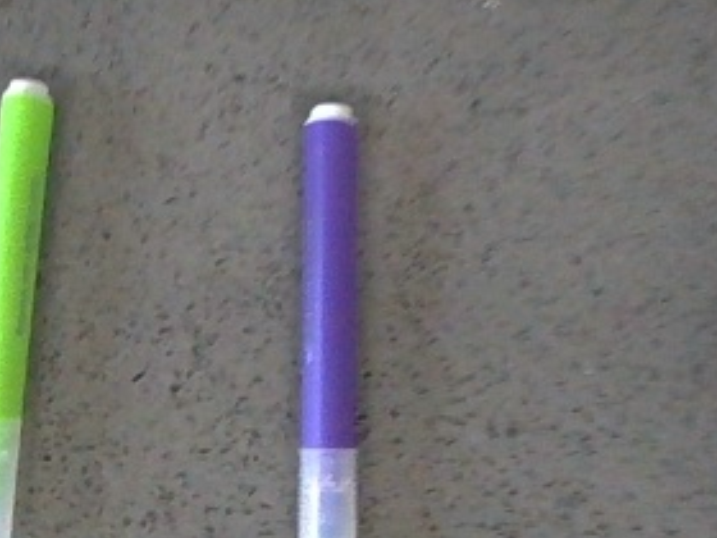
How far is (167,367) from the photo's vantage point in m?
0.294

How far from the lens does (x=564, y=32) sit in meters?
0.321

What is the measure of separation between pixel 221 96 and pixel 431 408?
0.366 ft

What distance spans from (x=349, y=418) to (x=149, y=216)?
83mm

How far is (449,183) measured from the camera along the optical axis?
31.0cm

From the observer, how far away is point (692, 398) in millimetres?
305

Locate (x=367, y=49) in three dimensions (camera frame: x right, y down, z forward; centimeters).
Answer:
(0.3, -6.8, 31.5)

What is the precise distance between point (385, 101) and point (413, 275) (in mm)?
54

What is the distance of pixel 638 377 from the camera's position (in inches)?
12.00

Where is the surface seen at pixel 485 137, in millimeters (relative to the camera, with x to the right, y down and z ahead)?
(38, -41, 313)

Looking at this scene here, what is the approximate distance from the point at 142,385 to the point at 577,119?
0.153 meters

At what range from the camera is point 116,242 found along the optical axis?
0.981 ft

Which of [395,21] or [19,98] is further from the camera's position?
[395,21]

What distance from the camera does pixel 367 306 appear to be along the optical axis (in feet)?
0.994

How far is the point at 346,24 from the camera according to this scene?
316mm

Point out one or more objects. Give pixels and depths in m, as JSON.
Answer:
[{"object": "lime-green marker", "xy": [6, 303], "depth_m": 0.282}, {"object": "purple marker", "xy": [331, 342], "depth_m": 0.290}]

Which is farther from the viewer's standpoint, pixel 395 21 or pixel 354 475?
pixel 395 21
